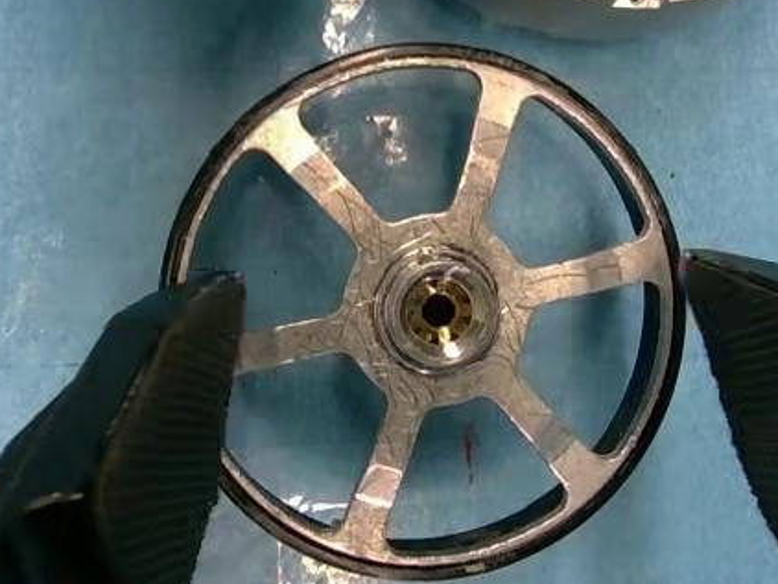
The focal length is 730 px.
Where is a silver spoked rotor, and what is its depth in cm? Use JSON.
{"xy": [437, 303], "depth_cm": 10.8}
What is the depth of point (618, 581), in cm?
13.9
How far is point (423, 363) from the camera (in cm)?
10.8
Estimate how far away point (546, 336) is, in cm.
13.5
